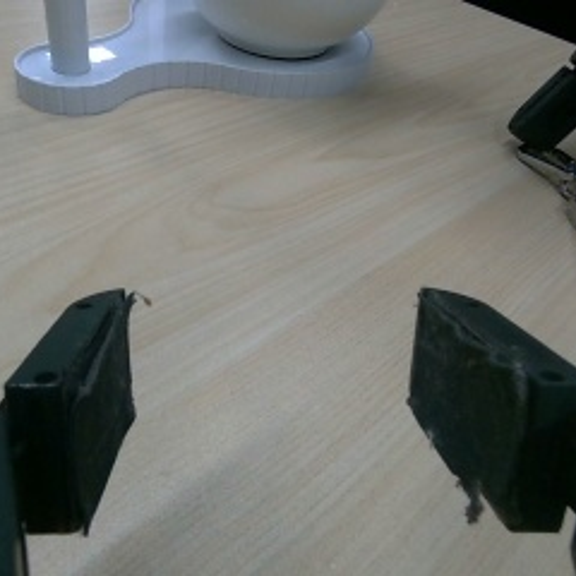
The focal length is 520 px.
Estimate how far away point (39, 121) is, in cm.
26.1
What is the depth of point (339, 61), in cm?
32.9
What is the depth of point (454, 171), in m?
0.28
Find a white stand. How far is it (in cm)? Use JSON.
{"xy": [164, 54], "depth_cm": 29.9}
